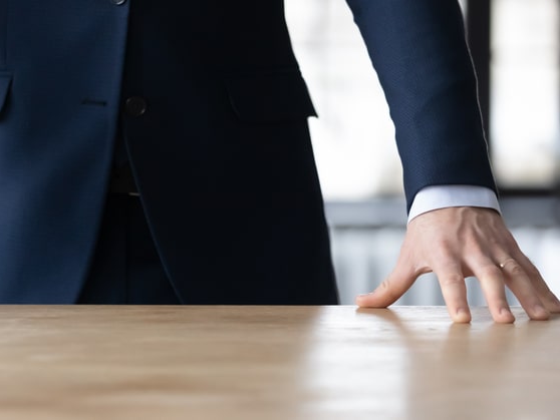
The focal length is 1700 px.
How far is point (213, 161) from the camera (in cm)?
211.3
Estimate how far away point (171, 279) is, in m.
2.084
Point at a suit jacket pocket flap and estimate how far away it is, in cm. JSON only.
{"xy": [270, 96], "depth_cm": 212.6}
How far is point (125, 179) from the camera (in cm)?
210.1
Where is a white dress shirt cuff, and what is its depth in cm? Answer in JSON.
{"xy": [453, 198], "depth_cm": 182.0}
